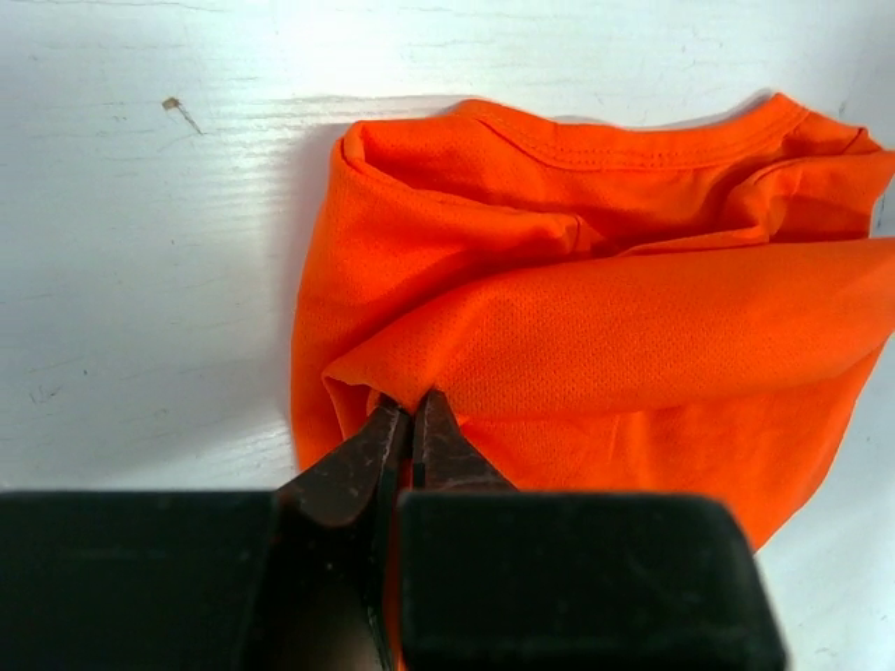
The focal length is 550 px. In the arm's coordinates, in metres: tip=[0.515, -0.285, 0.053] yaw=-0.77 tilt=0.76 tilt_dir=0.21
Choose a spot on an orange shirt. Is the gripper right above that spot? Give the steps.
Orange shirt: at (602, 322)
Spot straight below the gripper: (377, 371)
Offset right in the image ~ 0.051 m
Offset up in the image ~ 0.020 m
Image right, in the arm's axes = (cos(yaw), sin(yaw)) = (cos(-0.77), sin(-0.77)) = (0.718, -0.696)
Image up, in the arm's axes = (-sin(yaw), cos(yaw)) = (0.696, 0.718)
Move = offset right * image right + offset up * image up = 0.051 * (0.718, -0.696) + 0.020 * (0.696, 0.718) = (0.051, -0.021) m
Target = tip + move = (0.515, -0.285) + (0.051, -0.021) = (0.566, -0.306) m
Length of the move = sqrt(0.051**2 + (-0.021)**2) = 0.055 m
Lined up (within 0.02 m)? 0.055 >= 0.02, so no
